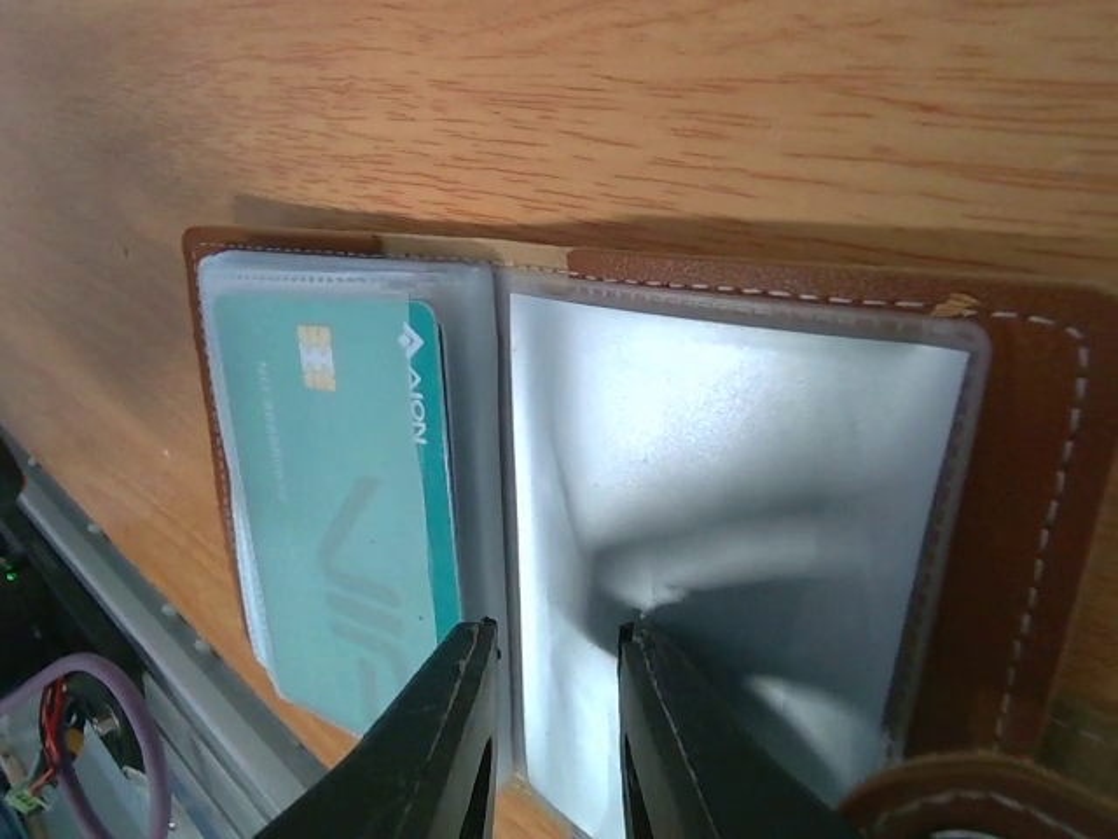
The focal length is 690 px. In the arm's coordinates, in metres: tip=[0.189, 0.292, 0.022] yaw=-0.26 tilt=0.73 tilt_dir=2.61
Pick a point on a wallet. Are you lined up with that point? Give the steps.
Wallet: at (828, 471)
Where the gripper would land if lowered vertically: (586, 638)
Error right in the picture: about 0.032 m
Error up in the picture: about 0.033 m
Picture right, in the arm's axes = (cos(yaw), sin(yaw)) = (cos(-0.26), sin(-0.26)) = (0.966, -0.257)
Picture up, in the arm's axes = (-sin(yaw), cos(yaw)) = (0.257, 0.966)
Move = error right * picture right + error up * picture up = 0.032 * (0.966, -0.257) + 0.033 * (0.257, 0.966) = (0.039, 0.024) m
Goal = tip + move = (0.189, 0.292) + (0.039, 0.024) = (0.228, 0.316) m
Distance to move = sqrt(0.039^2 + 0.024^2) = 0.046 m
Lined up (within 0.02 m)? 0.046 >= 0.02, so no
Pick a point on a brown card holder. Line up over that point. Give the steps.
Brown card holder: at (1042, 455)
Where the gripper would land if lowered vertically: (586, 638)
Error right in the picture: about 0.049 m
Error up in the picture: about 0.038 m
Picture right, in the arm's axes = (cos(yaw), sin(yaw)) = (cos(-0.26), sin(-0.26)) = (0.966, -0.257)
Picture up, in the arm's axes = (-sin(yaw), cos(yaw)) = (0.257, 0.966)
Move = error right * picture right + error up * picture up = 0.049 * (0.966, -0.257) + 0.038 * (0.257, 0.966) = (0.057, 0.024) m
Goal = tip + move = (0.189, 0.292) + (0.057, 0.024) = (0.246, 0.316) m
Distance to move = sqrt(0.057^2 + 0.024^2) = 0.062 m
Lined up already (within 0.02 m)? 0.062 >= 0.02, so no
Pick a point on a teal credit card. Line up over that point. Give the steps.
Teal credit card: at (336, 394)
Where the gripper would land if lowered vertically: (586, 638)
Error right in the picture: about -0.044 m
Error up in the picture: about 0.032 m
Picture right, in the arm's axes = (cos(yaw), sin(yaw)) = (cos(-0.26), sin(-0.26)) = (0.966, -0.257)
Picture up, in the arm's axes = (-sin(yaw), cos(yaw)) = (0.257, 0.966)
Move = error right * picture right + error up * picture up = -0.044 * (0.966, -0.257) + 0.032 * (0.257, 0.966) = (-0.034, 0.042) m
Goal = tip + move = (0.189, 0.292) + (-0.034, 0.042) = (0.155, 0.334) m
Distance to move = sqrt((-0.034)^2 + 0.042^2) = 0.054 m
Lined up already (within 0.02 m)? 0.054 >= 0.02, so no
